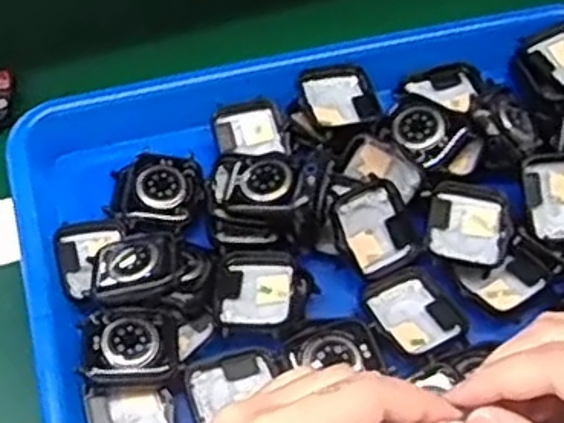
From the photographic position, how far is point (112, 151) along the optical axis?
0.457 m

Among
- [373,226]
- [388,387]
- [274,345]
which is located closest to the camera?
[388,387]

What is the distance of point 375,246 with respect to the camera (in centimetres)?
43.3

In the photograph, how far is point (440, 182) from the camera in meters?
0.440

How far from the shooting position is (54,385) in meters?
0.366

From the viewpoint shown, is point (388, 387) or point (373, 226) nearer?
point (388, 387)

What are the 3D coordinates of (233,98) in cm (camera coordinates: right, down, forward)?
(-2.6, -5.9, 46.8)

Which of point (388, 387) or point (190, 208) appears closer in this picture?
point (388, 387)

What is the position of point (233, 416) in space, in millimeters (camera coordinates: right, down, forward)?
(-17, 71, 307)

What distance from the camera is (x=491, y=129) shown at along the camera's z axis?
449 mm

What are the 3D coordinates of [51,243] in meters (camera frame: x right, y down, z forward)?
(-0.109, 0.015, 0.413)

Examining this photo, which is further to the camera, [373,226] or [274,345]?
[373,226]

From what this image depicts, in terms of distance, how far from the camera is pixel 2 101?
497 mm

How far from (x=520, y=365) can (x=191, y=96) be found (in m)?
0.222

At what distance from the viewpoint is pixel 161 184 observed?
433 millimetres

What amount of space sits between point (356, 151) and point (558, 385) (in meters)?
0.173

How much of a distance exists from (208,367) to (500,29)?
244 mm

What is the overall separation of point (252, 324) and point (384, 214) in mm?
88

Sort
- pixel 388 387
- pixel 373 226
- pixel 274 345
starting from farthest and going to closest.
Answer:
pixel 373 226 → pixel 274 345 → pixel 388 387

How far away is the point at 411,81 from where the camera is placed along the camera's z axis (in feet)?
1.645

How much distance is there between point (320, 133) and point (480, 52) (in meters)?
0.108

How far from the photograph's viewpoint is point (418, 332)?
41.3 cm

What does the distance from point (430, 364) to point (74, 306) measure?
160 mm
